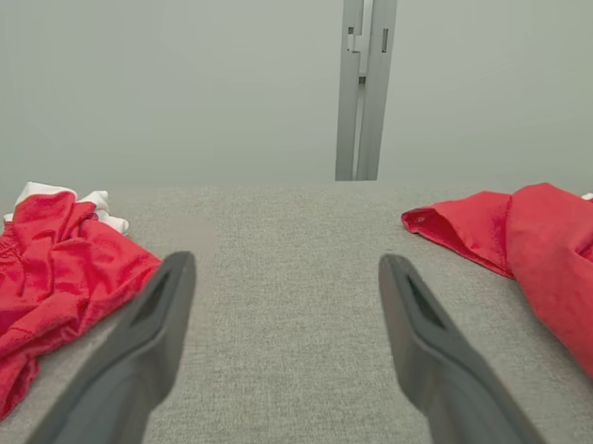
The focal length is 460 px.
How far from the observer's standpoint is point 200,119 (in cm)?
79.0

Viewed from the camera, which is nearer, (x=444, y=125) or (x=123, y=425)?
(x=123, y=425)

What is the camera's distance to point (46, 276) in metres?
0.31

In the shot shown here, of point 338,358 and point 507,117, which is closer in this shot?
point 338,358

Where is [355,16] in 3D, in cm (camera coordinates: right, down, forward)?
(9.3, -32.6, 74.4)

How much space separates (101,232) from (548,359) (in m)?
0.31

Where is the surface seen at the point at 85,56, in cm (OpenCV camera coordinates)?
(-33.9, -26.6, 72.8)

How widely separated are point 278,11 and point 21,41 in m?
0.41

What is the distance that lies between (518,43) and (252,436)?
785 millimetres

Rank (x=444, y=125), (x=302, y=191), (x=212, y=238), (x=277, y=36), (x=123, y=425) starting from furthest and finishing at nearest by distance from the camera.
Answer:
1. (x=444, y=125)
2. (x=277, y=36)
3. (x=302, y=191)
4. (x=212, y=238)
5. (x=123, y=425)

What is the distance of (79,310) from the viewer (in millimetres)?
278

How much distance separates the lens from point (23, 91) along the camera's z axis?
741mm

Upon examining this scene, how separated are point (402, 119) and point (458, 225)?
485 millimetres

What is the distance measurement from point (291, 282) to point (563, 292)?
0.17 m

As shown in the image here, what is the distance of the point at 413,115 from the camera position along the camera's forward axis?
81.7 cm

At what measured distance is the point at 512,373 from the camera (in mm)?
262

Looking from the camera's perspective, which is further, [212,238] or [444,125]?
[444,125]

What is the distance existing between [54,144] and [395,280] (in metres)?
0.83

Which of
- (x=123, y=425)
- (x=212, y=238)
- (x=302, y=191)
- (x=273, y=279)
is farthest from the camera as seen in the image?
(x=302, y=191)

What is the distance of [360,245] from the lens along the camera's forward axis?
37.8 centimetres

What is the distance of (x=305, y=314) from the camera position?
302 millimetres

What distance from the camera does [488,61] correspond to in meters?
0.79

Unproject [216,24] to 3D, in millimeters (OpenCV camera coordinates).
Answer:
(-126, -311, 728)
